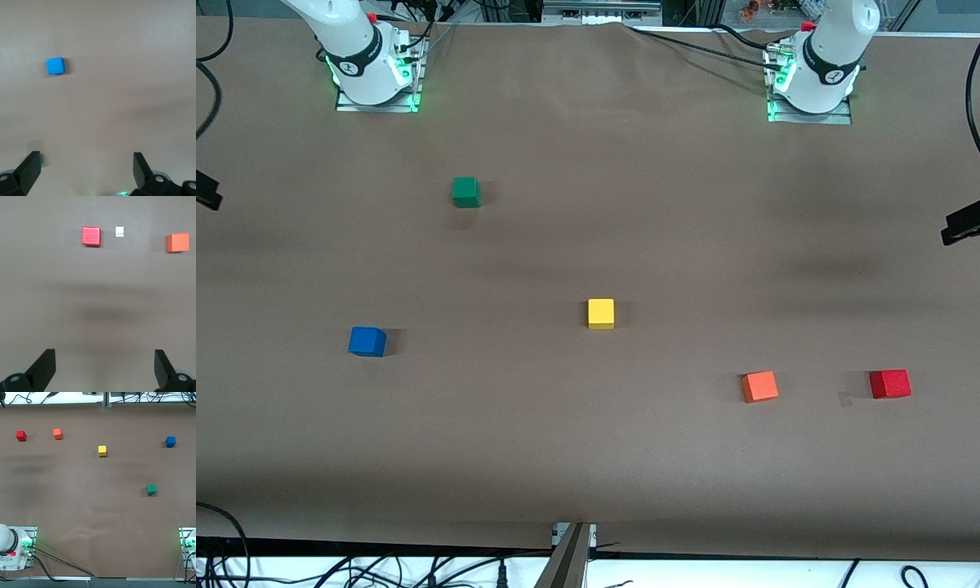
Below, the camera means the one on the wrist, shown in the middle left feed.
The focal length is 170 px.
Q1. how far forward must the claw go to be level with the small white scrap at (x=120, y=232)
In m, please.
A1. about 0.374 metres

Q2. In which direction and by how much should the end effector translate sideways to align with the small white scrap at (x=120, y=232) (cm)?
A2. right by 2.4 centimetres

